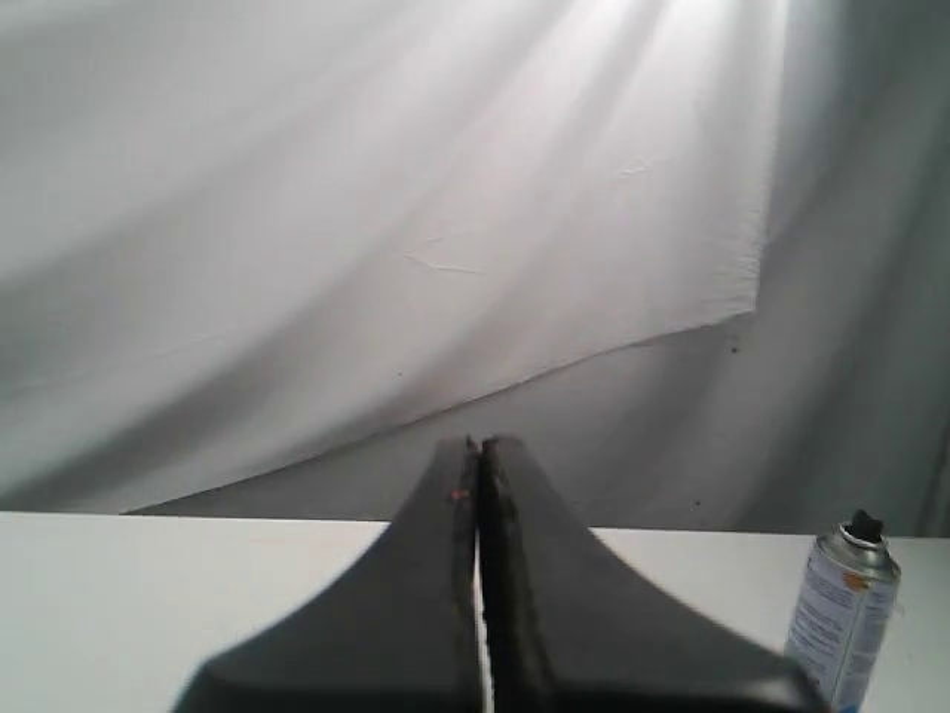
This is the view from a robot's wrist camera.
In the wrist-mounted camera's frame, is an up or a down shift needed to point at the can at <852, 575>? Down
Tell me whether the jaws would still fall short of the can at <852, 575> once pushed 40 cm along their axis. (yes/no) No
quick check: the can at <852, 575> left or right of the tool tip Right
